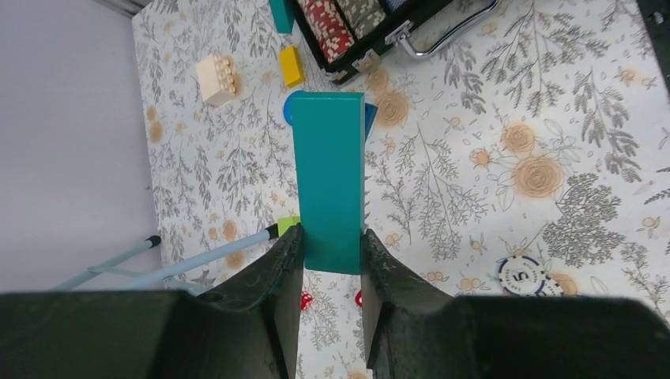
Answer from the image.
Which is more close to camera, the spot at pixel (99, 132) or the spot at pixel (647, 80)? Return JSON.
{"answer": "spot at pixel (647, 80)"}
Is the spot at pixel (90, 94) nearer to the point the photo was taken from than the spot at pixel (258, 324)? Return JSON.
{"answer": false}
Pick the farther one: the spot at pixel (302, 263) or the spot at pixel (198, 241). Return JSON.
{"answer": "spot at pixel (198, 241)"}
